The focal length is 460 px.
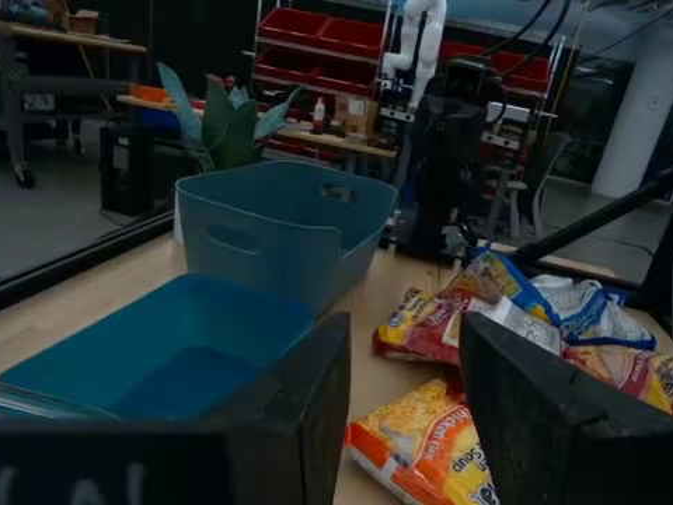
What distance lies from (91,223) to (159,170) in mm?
478

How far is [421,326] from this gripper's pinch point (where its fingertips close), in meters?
0.334

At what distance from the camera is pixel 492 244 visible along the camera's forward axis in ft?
2.556

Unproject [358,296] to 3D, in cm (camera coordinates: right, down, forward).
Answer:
(2.8, 5.4, 55.7)

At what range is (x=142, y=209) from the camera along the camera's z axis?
2834 mm

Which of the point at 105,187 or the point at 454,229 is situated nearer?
the point at 454,229

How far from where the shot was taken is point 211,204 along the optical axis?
0.431 metres

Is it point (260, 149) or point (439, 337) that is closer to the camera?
point (439, 337)

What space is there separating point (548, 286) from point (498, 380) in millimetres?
514

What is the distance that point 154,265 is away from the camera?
1.820 ft

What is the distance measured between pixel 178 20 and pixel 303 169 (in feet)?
11.793

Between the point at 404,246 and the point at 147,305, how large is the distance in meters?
0.441

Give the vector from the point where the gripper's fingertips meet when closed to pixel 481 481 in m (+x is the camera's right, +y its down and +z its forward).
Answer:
(0.072, 0.123, 0.166)

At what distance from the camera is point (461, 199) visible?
701 millimetres

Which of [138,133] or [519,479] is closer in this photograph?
[519,479]

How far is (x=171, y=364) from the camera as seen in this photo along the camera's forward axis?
0.387 m

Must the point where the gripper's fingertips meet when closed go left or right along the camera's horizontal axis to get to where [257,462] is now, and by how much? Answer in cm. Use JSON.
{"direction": "left", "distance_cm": 2.6}

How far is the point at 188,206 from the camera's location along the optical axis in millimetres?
446

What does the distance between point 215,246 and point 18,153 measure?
10.713 ft

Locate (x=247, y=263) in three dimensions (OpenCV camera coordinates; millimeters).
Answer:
(-84, 10, 440)

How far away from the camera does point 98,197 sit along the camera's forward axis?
306.8 centimetres

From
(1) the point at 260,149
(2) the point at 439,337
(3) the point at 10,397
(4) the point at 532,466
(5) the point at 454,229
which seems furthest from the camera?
(5) the point at 454,229

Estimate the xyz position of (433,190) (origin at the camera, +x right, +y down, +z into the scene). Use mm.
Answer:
(153, -98, 704)

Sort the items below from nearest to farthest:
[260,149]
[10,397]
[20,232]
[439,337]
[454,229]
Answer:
1. [10,397]
2. [439,337]
3. [260,149]
4. [454,229]
5. [20,232]

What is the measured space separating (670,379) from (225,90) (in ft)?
1.823

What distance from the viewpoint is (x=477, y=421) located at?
0.090m

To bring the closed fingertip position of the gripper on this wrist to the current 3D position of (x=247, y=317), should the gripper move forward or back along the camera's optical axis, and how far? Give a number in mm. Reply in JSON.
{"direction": "forward", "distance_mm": 286}
